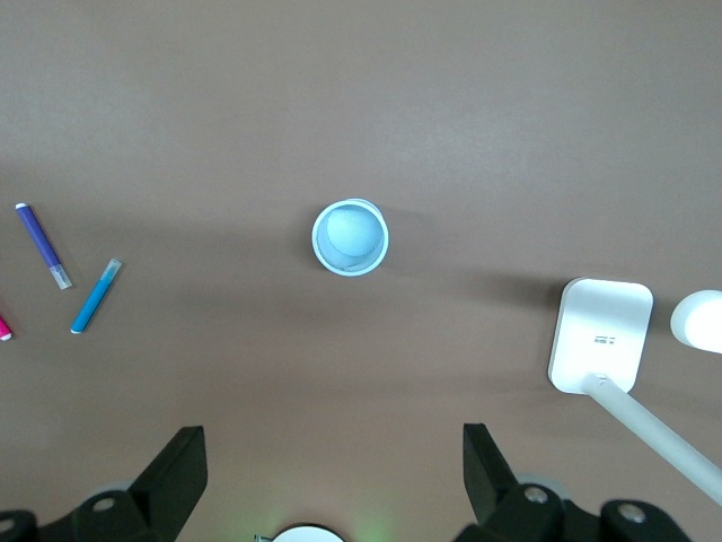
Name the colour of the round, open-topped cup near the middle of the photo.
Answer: Light blue
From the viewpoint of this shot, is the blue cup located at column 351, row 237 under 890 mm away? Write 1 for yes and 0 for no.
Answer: 1
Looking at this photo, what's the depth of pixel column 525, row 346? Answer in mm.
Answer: ~629 mm.
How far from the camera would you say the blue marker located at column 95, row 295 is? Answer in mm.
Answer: ~634 mm.
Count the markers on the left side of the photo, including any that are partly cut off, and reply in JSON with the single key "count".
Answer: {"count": 3}
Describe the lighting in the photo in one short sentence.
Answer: The lighting is soft and somewhat dim, with blurry shadows spread across the surface.
